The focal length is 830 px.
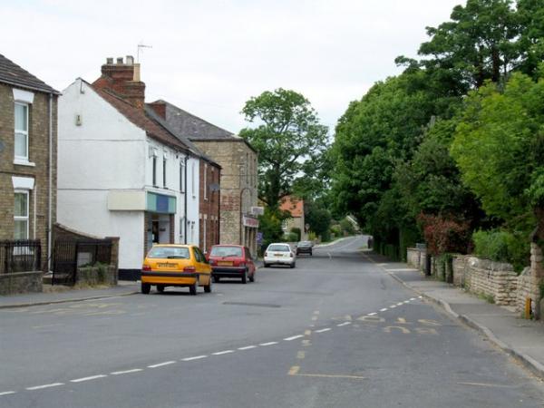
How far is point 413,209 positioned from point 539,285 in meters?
22.0

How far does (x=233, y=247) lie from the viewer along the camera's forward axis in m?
35.4

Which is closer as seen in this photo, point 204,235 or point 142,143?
point 142,143

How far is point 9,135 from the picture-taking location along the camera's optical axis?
1068 inches

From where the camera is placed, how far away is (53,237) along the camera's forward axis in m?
29.8

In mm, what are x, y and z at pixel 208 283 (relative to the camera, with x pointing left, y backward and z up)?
(2164, -28125, -2686)

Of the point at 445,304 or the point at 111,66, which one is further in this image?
the point at 111,66

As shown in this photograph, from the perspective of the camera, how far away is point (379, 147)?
63344mm

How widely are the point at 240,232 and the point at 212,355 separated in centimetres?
5164

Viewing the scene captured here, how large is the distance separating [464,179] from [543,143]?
33.7 feet

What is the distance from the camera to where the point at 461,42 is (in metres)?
51.1

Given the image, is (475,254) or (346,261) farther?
(346,261)

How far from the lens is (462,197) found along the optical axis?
38.2m

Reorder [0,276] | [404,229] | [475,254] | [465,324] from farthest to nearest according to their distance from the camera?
[404,229], [475,254], [0,276], [465,324]

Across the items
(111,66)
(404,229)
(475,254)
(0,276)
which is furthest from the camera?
(404,229)

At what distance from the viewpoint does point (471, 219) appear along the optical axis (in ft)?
125

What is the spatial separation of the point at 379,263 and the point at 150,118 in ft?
84.0

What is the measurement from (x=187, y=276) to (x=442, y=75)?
30213mm

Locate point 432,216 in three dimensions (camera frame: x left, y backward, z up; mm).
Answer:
(-7477, -38812, -572)

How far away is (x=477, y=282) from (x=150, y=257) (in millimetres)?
10980

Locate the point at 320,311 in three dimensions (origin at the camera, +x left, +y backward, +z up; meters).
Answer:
(-1.26, -21.56, -2.79)

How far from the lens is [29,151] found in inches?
1115

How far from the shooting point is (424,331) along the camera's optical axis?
55.9ft
